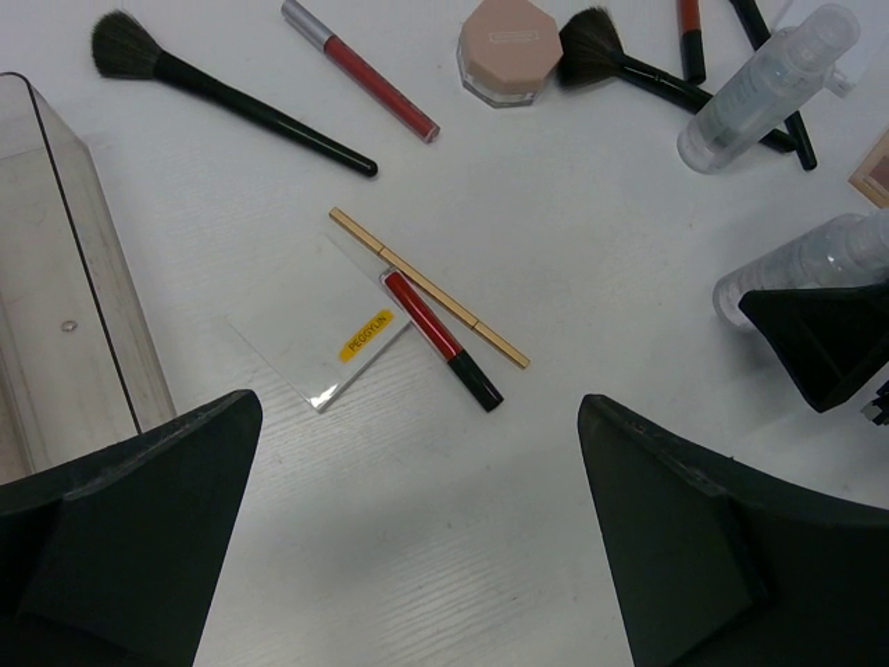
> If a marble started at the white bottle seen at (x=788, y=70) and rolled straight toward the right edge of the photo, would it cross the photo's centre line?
no
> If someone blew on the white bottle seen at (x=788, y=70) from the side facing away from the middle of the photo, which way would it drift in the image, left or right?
left
